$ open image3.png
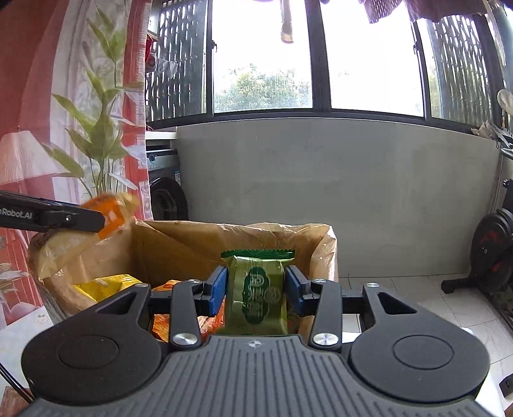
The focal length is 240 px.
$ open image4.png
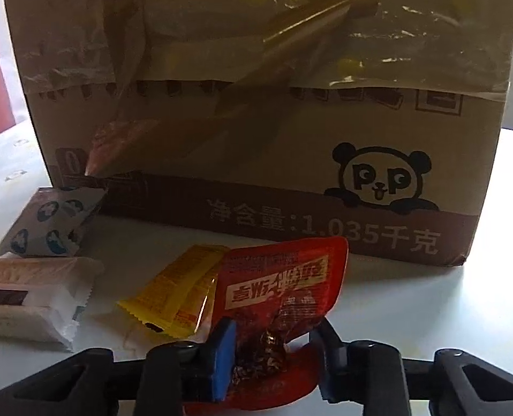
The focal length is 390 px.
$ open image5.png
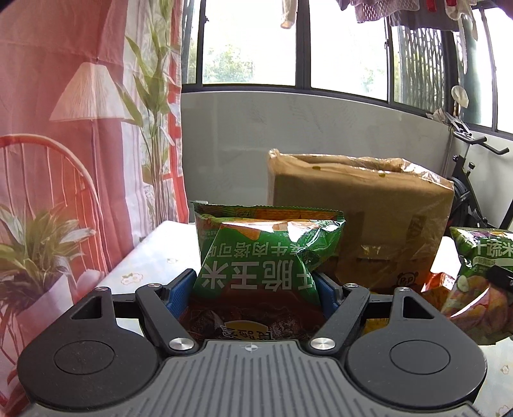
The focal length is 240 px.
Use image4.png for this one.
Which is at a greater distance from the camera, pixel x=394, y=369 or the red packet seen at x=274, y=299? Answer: The red packet seen at x=274, y=299
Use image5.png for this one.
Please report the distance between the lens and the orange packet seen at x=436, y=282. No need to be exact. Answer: Around 316 mm
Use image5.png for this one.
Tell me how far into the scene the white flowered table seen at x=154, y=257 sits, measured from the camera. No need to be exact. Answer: Around 494 mm
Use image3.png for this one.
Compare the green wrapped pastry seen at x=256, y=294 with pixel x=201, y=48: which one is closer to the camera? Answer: The green wrapped pastry seen at x=256, y=294
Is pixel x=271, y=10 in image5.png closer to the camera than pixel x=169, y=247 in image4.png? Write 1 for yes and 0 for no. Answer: 0
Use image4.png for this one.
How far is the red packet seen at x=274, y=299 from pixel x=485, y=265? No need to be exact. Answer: Around 138 mm
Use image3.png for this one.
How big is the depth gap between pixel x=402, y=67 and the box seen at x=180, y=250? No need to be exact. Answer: Around 832 mm
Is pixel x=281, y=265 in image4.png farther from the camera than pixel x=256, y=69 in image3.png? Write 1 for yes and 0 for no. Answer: 0
